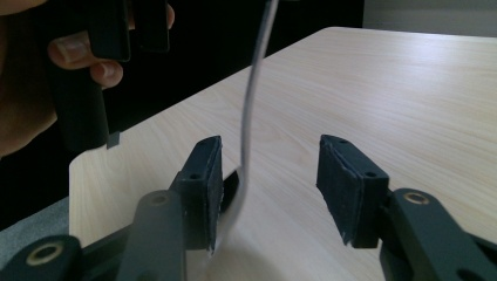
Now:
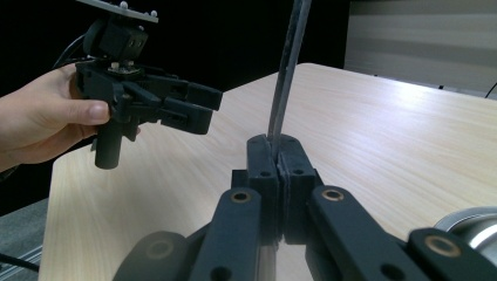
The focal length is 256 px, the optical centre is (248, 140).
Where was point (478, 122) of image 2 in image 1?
out of view
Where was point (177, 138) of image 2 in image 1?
[200, 126]
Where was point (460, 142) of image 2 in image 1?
out of view
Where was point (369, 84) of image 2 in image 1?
[415, 43]
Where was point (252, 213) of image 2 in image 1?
on the gripper
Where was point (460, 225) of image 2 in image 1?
out of view
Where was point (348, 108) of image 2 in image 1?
[396, 73]
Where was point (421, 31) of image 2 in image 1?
out of view
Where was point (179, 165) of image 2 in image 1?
hidden
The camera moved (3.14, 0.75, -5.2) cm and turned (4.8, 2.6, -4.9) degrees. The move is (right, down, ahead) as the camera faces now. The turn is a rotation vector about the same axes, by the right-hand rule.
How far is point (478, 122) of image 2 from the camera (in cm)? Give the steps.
In image 1: out of view, so can't triangulate
Depth ≈ 33.6 cm
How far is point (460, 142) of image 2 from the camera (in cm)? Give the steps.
In image 1: out of view, so can't triangulate
Depth ≈ 30.8 cm
